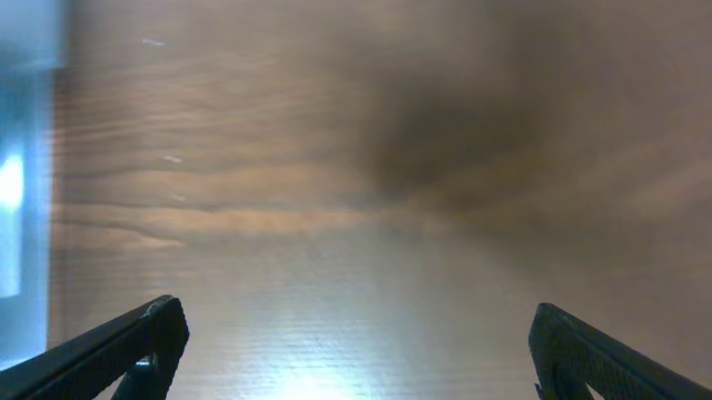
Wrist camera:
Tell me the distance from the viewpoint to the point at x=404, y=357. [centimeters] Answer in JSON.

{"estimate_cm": 20}

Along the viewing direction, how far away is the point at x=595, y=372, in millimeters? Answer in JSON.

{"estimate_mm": 69}

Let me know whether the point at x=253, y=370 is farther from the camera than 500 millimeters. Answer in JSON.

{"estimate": false}

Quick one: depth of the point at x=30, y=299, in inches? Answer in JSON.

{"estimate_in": 9}

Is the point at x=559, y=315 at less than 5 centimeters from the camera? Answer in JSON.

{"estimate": false}

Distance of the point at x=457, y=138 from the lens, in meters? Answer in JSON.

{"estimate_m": 0.21}

